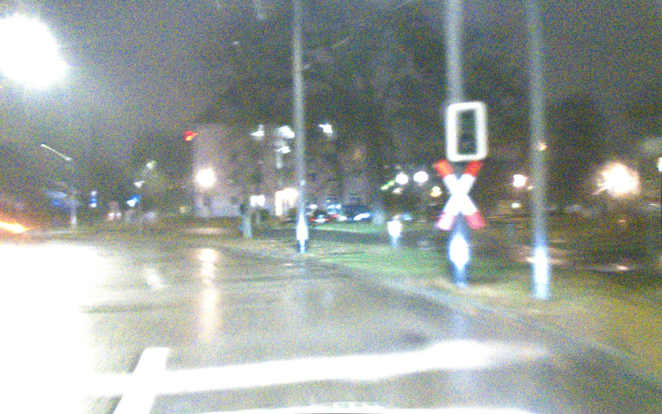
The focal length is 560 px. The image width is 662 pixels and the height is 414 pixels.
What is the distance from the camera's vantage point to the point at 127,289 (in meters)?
10.6

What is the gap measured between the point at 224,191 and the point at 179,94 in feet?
158

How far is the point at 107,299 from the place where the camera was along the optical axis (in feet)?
31.7

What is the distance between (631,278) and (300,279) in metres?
6.46

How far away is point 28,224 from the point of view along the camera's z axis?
48.7 metres

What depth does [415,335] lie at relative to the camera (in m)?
6.78

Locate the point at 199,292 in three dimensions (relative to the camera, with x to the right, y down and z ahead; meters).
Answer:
(-2.48, 1.54, 10.10)

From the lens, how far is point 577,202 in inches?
2308

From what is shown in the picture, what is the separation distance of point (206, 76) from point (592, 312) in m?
21.8

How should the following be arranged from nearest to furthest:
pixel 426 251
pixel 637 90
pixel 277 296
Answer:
pixel 277 296
pixel 637 90
pixel 426 251

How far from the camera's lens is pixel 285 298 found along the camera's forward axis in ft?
31.1

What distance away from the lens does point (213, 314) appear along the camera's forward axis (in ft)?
26.7

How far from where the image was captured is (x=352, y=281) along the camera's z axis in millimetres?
11223

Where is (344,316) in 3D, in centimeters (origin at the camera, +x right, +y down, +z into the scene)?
(11, 151, 779)

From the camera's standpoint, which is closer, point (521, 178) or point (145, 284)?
point (521, 178)

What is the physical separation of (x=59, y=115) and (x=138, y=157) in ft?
24.2

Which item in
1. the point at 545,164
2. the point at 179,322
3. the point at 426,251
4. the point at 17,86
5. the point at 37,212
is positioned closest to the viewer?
the point at 179,322

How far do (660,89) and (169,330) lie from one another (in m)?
12.1

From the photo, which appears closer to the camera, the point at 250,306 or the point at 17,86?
the point at 250,306

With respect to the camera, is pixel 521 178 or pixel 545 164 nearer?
pixel 545 164

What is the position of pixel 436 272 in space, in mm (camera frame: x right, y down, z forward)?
(2249, 1474, 12528)

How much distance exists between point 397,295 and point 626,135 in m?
7.66

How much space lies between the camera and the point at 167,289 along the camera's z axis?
1065 centimetres
